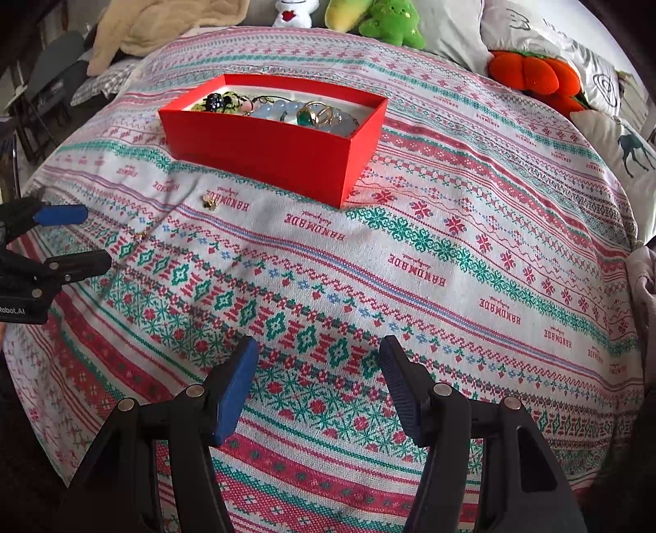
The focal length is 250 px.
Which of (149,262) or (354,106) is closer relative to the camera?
(149,262)

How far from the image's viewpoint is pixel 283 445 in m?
0.10

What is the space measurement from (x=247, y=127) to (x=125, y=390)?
0.18 metres

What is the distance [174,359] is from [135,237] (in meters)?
0.11

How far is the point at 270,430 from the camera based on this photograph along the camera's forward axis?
100 mm

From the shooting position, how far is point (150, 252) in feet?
0.48

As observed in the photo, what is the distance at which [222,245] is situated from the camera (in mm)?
158

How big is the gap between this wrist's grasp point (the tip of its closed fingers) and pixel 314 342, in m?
0.005

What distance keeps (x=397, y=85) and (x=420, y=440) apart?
40.1 cm

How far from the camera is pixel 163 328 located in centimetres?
12.4

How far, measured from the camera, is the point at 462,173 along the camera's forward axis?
0.20 metres

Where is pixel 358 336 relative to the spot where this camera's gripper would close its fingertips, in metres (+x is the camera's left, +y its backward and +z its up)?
(-0.019, -0.002, 0.005)

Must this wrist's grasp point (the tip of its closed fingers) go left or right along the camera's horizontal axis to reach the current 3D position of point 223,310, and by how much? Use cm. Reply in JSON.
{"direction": "left", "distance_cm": 5.6}

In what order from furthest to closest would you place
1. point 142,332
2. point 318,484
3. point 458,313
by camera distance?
1. point 458,313
2. point 142,332
3. point 318,484

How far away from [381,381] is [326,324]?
42 millimetres

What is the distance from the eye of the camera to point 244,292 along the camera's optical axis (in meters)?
0.14

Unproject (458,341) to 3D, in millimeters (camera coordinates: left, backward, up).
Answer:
(-85, -136, -40)

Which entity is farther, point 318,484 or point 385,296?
point 385,296

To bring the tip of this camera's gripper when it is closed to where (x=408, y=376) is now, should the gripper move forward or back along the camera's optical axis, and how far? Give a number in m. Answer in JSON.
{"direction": "back", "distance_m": 0.046}

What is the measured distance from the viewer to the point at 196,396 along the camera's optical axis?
0.07 m

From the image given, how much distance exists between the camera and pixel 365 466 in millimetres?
95

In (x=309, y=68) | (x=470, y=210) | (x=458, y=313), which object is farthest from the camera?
(x=309, y=68)

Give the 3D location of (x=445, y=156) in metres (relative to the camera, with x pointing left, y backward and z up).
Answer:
(-0.126, -0.211, 0.121)

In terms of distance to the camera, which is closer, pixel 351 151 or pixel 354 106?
pixel 351 151

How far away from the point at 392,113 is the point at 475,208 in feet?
0.48

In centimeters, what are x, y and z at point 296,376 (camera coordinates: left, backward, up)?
(1.2, -11.6, -4.8)

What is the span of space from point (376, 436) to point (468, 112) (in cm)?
40.9
